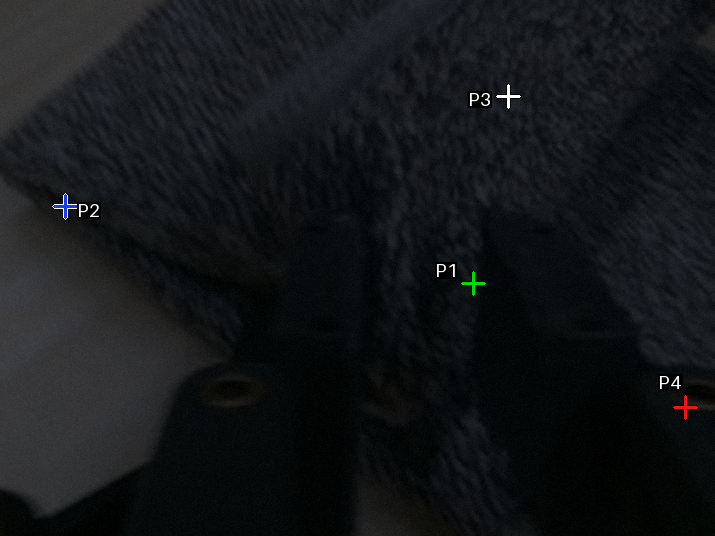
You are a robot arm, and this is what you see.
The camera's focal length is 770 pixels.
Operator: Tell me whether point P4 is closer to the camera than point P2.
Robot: Yes.
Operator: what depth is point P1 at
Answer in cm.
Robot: ~10.7 cm.
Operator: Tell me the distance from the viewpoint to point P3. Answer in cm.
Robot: ~12.5 cm.
